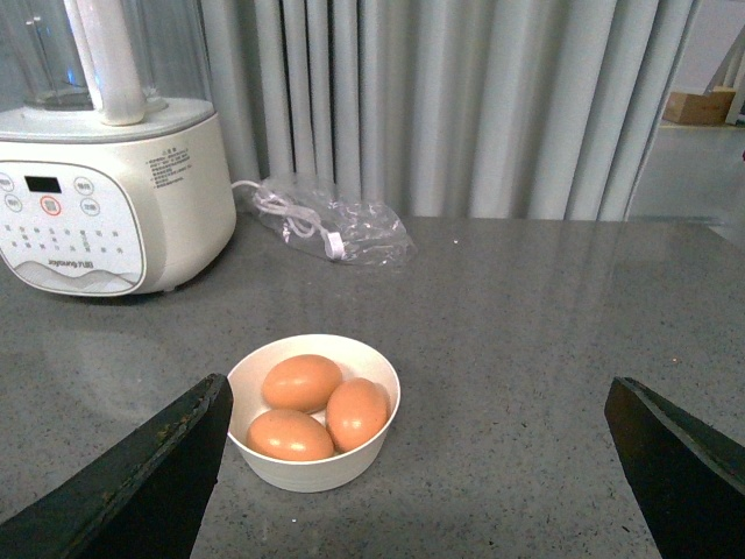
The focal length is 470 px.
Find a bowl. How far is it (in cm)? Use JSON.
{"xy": [355, 358], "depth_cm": 35.1}
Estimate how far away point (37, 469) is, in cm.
30.4
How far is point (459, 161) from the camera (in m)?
0.676
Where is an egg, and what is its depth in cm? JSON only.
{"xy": [300, 383], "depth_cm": 32.3}
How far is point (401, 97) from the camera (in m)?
0.625
